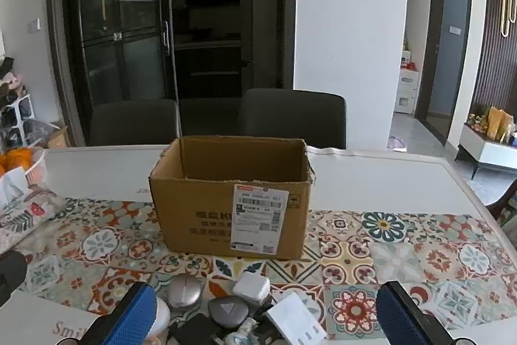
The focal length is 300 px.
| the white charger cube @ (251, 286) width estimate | 4.9cm. |
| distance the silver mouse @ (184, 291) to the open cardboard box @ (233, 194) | 15.8cm. |
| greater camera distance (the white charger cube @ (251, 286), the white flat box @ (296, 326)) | The white charger cube. |
